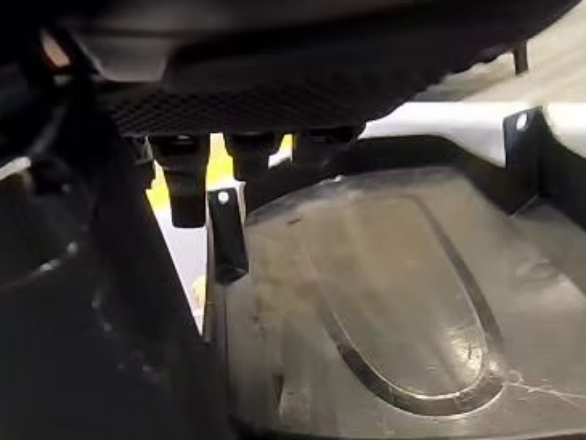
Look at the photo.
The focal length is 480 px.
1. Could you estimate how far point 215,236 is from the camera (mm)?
182
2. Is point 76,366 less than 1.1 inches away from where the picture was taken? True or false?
False
